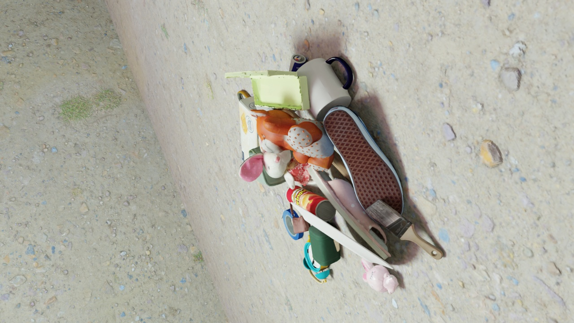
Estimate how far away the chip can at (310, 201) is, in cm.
100.7
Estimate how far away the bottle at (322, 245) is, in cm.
102.2
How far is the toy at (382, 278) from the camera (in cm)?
88.2
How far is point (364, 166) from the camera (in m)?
0.74
